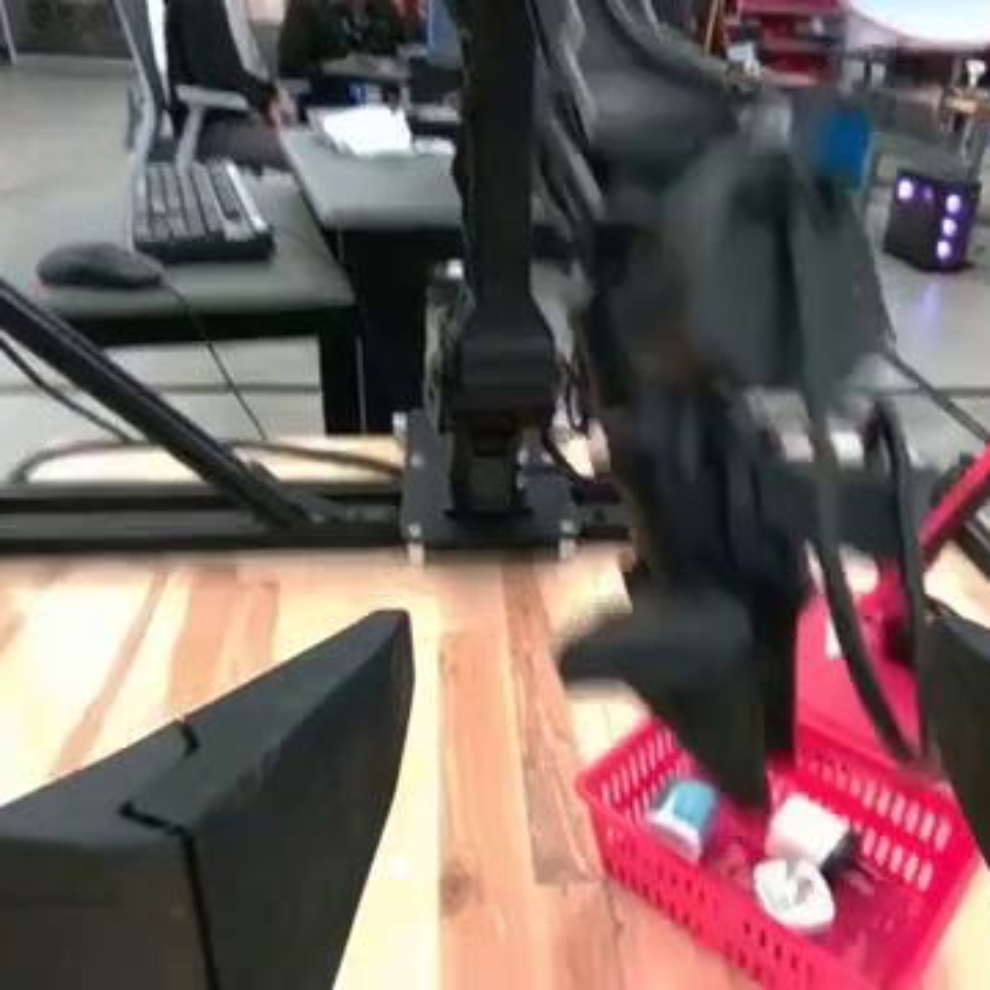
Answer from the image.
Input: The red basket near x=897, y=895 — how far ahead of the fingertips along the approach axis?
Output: 223 millimetres
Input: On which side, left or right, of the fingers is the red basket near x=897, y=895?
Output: right
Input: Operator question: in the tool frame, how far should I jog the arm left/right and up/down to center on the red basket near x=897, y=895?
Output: 131 millimetres right, 258 millimetres down
